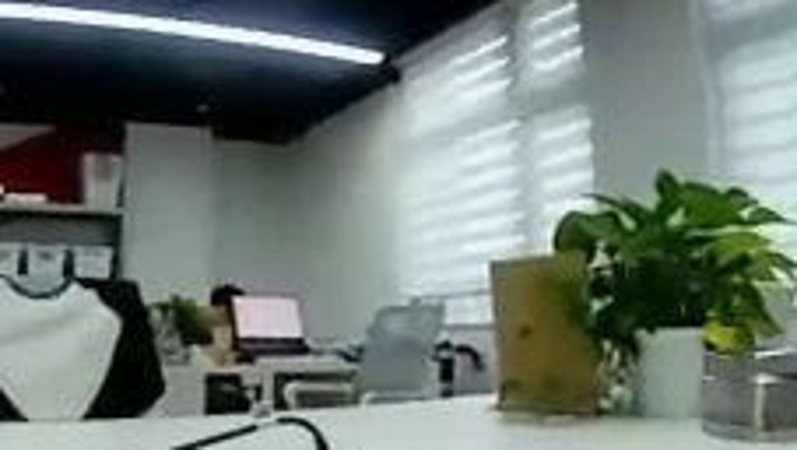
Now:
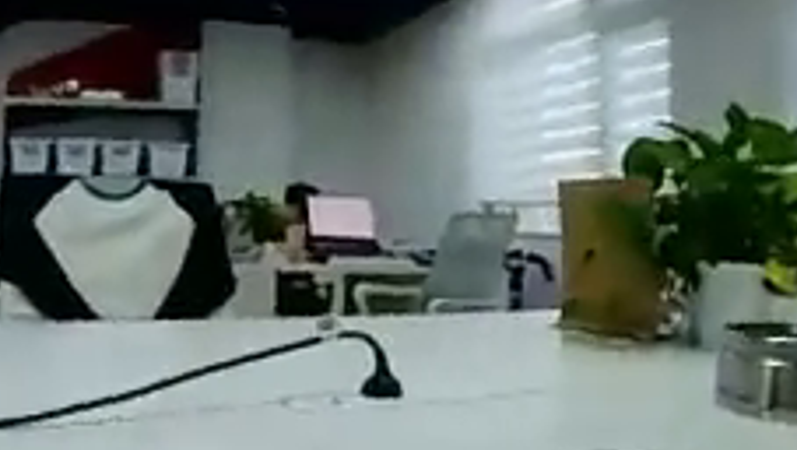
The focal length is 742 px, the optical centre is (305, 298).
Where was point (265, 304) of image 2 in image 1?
[194, 405]
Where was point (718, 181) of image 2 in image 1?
[651, 248]
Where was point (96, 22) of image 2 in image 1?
[20, 124]
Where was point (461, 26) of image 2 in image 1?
[381, 122]
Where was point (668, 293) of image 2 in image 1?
[607, 366]
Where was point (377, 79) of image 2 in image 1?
[298, 179]
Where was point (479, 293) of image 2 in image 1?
[409, 386]
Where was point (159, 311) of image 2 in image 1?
[88, 412]
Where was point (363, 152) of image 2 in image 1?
[285, 255]
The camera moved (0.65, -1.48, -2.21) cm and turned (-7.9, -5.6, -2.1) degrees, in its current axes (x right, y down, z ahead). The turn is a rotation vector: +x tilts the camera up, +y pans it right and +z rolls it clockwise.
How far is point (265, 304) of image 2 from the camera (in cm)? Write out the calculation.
Match in image 1: (194, 405)
Lens distortion: small
Corrected for the turn = (194, 405) rotated by (7.9, 5.6, 2.1) degrees = (266, 299)
Disparity in y = 299 - 304 = -5 px, too small to triangulate
Depth ≈ 308.5 cm
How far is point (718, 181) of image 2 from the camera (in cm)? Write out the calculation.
Match in image 1: (651, 248)
Lens distortion: too large to triangulate
Depth ≈ 92.3 cm
